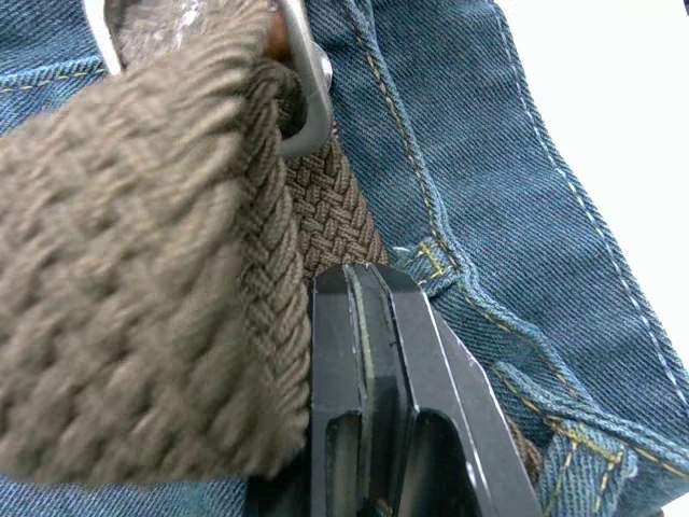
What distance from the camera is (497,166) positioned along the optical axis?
10.8cm

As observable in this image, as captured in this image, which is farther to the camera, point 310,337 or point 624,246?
point 624,246

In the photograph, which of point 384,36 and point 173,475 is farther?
point 384,36

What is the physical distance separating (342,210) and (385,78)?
0.038 meters

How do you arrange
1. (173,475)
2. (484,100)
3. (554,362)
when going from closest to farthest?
(173,475) → (554,362) → (484,100)

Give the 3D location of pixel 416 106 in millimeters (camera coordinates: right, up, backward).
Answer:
(19, 39, -109)

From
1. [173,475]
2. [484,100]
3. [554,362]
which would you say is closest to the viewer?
[173,475]

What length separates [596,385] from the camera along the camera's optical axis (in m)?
0.094

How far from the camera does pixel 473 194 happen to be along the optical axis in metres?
0.106

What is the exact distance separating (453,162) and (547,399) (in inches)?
2.34

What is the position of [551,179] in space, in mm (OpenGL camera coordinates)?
(53, 20, -107)

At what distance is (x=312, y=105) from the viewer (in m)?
0.086

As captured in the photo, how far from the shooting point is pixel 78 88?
0.106 meters

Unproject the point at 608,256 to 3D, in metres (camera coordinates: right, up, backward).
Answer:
(0.063, 0.000, -0.100)

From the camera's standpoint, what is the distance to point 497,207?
10.4cm

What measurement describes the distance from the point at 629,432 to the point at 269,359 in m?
0.070

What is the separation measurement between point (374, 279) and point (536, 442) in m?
0.046

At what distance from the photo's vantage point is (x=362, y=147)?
0.106m

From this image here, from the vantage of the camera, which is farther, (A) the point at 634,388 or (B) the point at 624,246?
(B) the point at 624,246

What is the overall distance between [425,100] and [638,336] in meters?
0.075

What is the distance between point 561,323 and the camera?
0.319 ft

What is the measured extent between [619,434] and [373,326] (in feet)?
0.175

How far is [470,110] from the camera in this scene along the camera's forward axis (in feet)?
0.360
